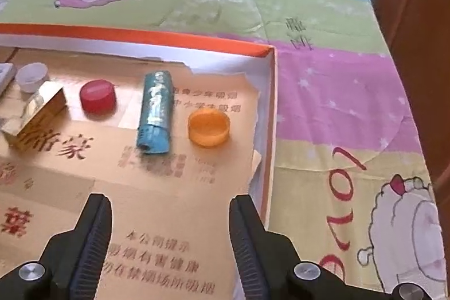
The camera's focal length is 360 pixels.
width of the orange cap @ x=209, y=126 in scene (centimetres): 3
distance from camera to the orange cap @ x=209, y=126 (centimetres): 25
